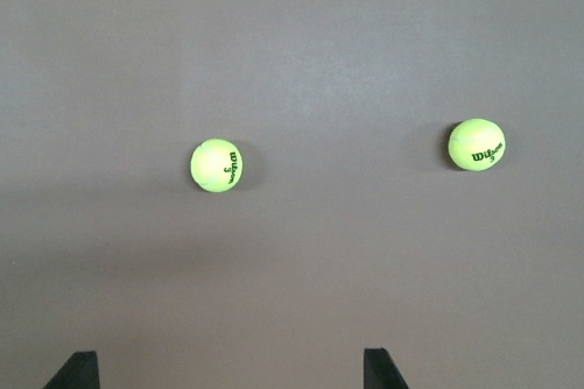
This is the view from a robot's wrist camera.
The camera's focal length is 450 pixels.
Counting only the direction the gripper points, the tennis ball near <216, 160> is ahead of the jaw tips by 40.3 cm.
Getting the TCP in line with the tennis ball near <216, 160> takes 4.1 cm to the left and 5.5 cm up.
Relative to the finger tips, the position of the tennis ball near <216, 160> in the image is higher.
